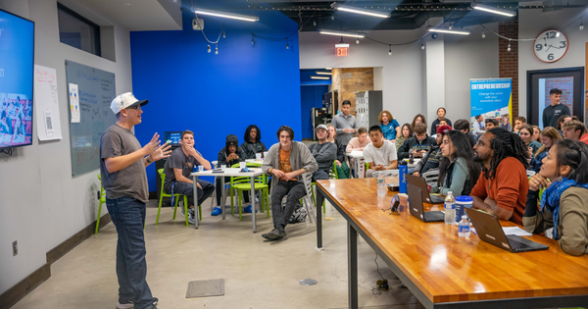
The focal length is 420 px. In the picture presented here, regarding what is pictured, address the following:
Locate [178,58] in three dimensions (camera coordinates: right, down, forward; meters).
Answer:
(-2.15, -1.79, 7.87)

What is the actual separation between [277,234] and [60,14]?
3.78 m

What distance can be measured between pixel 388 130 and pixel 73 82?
232 inches

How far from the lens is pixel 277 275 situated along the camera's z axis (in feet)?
12.2

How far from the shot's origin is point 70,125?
489 centimetres

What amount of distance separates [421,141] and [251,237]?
9.62ft

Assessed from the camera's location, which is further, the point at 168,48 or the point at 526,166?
the point at 168,48

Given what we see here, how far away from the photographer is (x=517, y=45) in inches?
388

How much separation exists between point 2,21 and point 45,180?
6.03 feet

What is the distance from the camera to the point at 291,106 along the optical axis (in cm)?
823

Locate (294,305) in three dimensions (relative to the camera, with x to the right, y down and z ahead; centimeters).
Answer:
(0, 111, 309)

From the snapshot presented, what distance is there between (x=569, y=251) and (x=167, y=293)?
2793 millimetres

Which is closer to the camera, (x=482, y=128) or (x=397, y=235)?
(x=397, y=235)

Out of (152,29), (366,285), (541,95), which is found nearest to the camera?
(366,285)

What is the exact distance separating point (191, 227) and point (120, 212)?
277cm

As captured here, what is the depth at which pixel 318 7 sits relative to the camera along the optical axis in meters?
7.92

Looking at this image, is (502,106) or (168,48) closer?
(168,48)

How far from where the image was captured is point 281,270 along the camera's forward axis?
3.83 meters

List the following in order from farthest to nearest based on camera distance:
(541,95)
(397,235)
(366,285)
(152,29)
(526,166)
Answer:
1. (541,95)
2. (152,29)
3. (366,285)
4. (526,166)
5. (397,235)

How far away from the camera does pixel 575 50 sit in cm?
902

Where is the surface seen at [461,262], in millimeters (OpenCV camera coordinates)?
(690, 445, 1739)

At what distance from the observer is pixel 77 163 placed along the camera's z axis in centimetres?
504

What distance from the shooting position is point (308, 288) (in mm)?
3387
